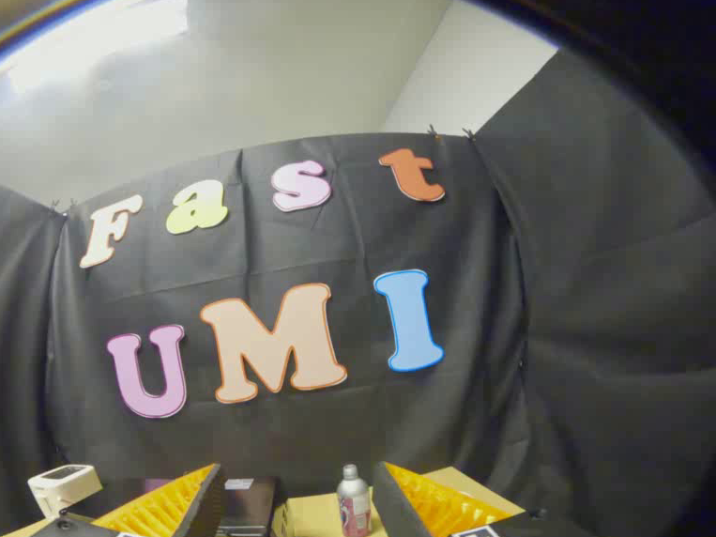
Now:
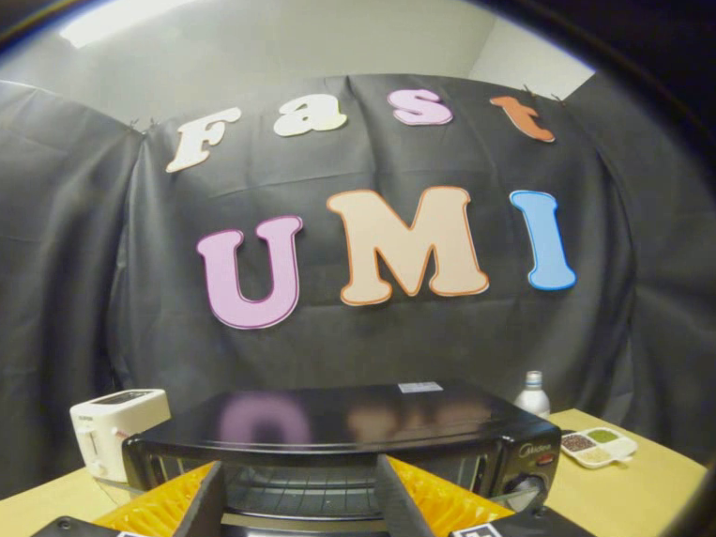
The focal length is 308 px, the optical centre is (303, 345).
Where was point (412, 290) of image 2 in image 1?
[275, 388]
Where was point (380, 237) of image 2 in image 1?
[245, 343]
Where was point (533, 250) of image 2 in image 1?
[395, 334]
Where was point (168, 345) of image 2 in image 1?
[94, 428]
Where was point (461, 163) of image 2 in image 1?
[328, 253]
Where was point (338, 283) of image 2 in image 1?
[214, 384]
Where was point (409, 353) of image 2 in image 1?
[279, 438]
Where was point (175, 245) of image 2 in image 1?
[91, 340]
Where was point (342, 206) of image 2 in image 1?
[212, 316]
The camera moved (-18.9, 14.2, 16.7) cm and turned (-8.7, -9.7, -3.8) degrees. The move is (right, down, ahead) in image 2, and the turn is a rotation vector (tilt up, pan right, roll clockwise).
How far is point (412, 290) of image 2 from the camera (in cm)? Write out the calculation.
Same point in image 1: (275, 388)
Lens distortion: too large to triangulate
Depth ≈ 65.6 cm
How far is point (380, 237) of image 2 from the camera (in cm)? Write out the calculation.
Same point in image 1: (245, 343)
Lens distortion: too large to triangulate
Depth ≈ 66.6 cm
